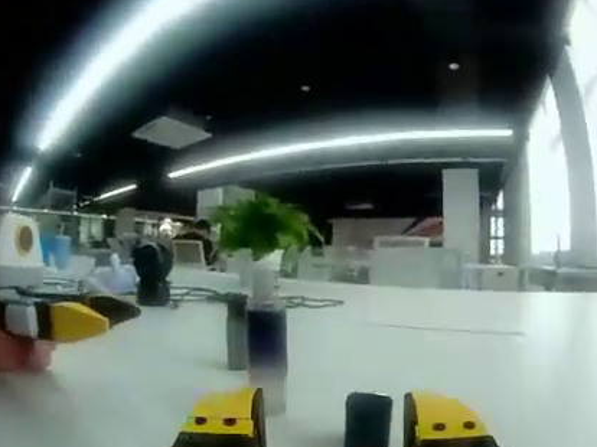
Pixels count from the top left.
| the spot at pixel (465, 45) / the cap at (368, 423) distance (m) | 2.90 |
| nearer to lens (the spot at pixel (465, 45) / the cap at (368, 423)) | cap at (368, 423) |
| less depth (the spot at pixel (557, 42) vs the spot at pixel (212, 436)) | spot at pixel (212, 436) |
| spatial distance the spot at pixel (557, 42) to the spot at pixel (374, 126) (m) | 2.55 |
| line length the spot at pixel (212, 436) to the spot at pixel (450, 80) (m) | 3.35 |
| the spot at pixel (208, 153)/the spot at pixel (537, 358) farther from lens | spot at pixel (208, 153) |
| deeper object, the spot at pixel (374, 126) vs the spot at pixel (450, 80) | spot at pixel (374, 126) |
